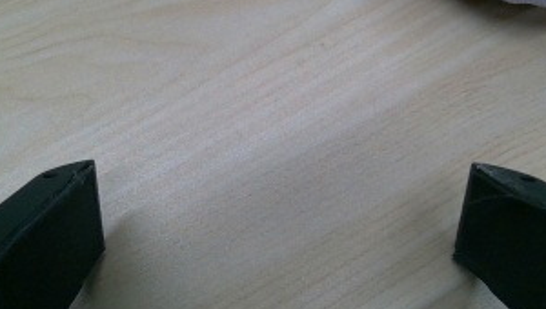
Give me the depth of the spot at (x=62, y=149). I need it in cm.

Roughly 11 cm.

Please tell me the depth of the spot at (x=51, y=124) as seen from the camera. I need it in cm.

Approximately 11 cm.

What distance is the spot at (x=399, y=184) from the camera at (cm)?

Its depth is about 11 cm.

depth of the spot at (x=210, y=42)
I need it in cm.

13 cm, roughly.

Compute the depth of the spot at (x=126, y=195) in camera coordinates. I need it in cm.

Its depth is about 11 cm.

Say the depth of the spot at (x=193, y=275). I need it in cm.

Maybe 10 cm.

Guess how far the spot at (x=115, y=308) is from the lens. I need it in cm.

The depth is 9 cm.

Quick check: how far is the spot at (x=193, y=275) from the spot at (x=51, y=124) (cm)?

Around 6 cm.

